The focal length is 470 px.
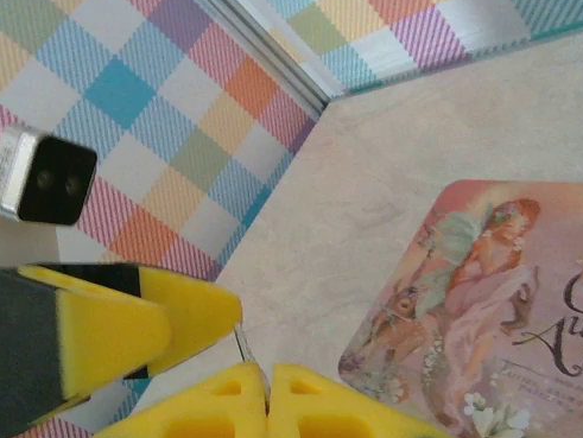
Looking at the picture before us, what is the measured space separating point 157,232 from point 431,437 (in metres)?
0.762

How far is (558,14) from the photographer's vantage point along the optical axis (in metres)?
0.543

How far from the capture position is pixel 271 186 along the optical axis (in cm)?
90.6

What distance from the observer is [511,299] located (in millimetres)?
281

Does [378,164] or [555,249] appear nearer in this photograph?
[555,249]

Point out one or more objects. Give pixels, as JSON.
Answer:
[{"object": "key", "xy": [242, 346]}]

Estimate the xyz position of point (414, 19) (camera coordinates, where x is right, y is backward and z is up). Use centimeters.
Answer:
(17.0, -65.3, 27.6)

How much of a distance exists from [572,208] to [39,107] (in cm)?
69.6

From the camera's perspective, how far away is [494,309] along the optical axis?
0.285m

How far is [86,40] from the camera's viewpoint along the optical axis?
712mm

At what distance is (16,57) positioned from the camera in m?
0.660

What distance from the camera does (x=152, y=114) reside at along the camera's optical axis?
774 millimetres

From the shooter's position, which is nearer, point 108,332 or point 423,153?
point 108,332

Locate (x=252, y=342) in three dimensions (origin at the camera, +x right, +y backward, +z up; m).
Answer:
(-0.050, -0.588, -0.156)

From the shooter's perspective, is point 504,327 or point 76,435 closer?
point 504,327

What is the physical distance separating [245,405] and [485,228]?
288 millimetres

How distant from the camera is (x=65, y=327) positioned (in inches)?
5.74

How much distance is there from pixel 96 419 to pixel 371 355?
61.1 centimetres
